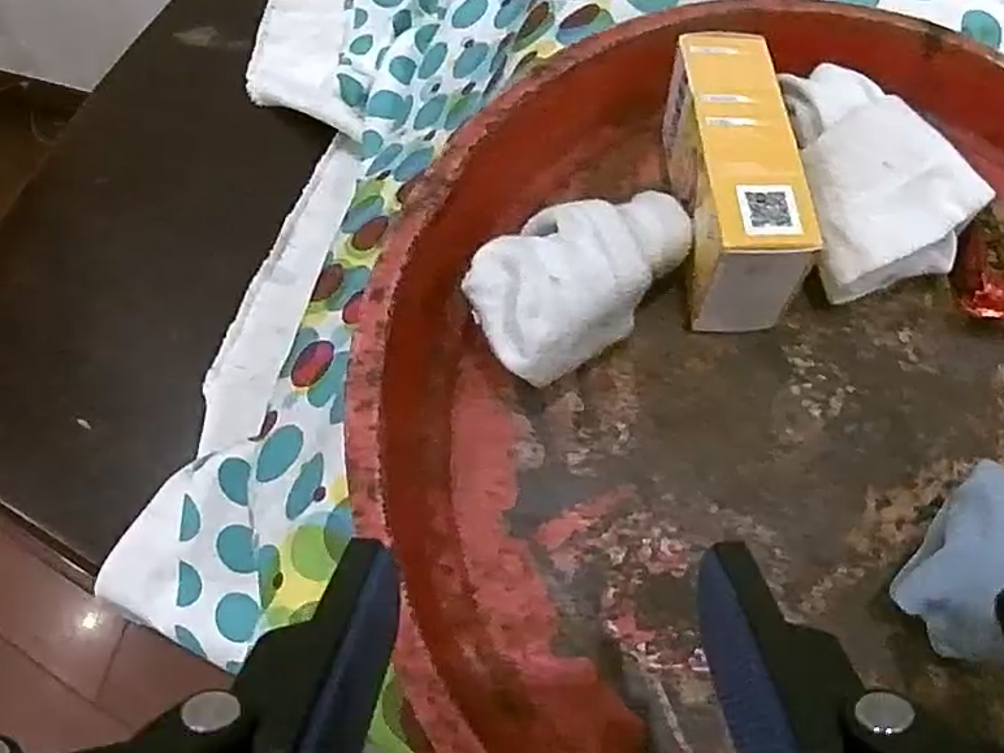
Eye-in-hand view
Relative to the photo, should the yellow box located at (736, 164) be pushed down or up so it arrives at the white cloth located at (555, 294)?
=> Down.
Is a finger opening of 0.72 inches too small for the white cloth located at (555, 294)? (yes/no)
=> Yes.
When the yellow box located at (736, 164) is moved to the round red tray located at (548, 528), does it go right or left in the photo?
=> Left.
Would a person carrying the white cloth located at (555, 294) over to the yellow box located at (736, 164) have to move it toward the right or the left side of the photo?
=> Right.
